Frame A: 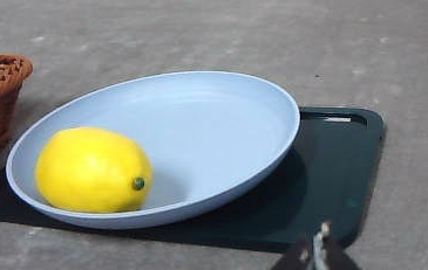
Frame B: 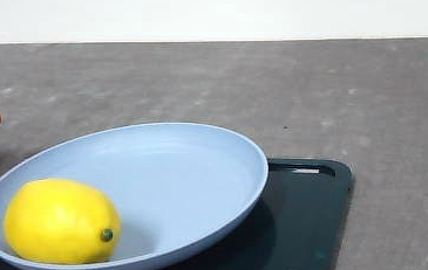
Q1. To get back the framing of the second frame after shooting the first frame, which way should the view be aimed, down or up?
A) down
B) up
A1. B) up

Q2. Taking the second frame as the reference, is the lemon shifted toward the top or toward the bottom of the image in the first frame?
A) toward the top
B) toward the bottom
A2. A) toward the top

